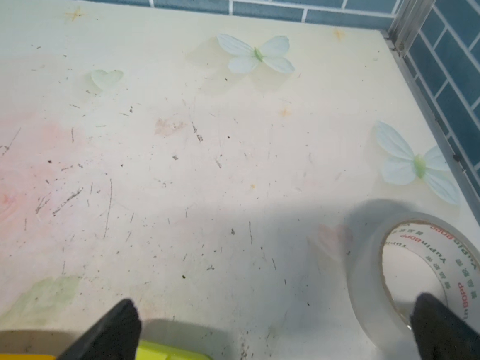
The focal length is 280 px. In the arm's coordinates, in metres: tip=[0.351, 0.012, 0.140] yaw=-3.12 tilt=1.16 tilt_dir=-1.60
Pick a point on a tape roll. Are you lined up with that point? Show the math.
Tape roll: at (415, 257)
Spot straight below the gripper: (244, 353)
Error right in the image ≈ 0.150 m
Error up in the image ≈ 0.071 m
Image right, in the arm's axes = (cos(yaw), sin(yaw)) = (cos(-3.12), sin(-3.12)) = (-1.000, -0.022)
Image up, in the arm's axes = (-sin(yaw), cos(yaw)) = (0.022, -1.000)
Move = error right × image right + error up × image up = 0.150 × (-1.000, -0.022) + 0.071 × (0.022, -1.000) = (-0.148, -0.074) m
Target = tip + move = (0.351, 0.012) + (-0.148, -0.074) = (0.203, -0.062) m
Length of the move = √((-0.148)² + (-0.074)²) = 0.165 m
Lined up (within 0.02 m)? 0.165 ≥ 0.02, so no
